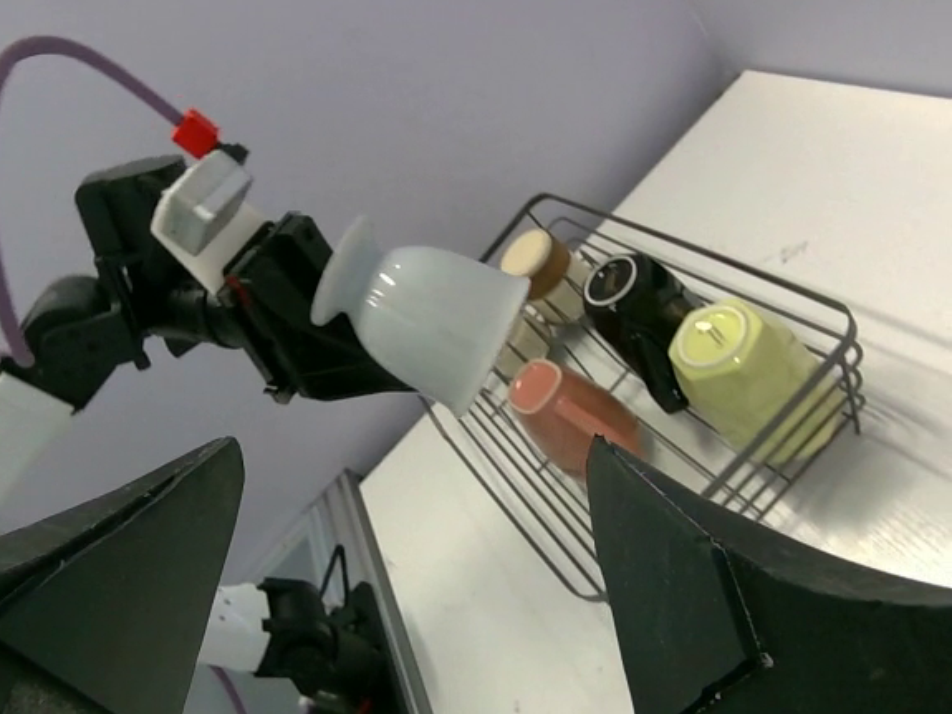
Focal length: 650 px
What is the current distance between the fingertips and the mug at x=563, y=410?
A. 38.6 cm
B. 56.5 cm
A. 38.6 cm
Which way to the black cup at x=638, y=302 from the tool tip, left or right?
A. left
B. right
B. right
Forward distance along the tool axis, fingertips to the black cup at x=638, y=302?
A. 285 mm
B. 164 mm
A. 285 mm
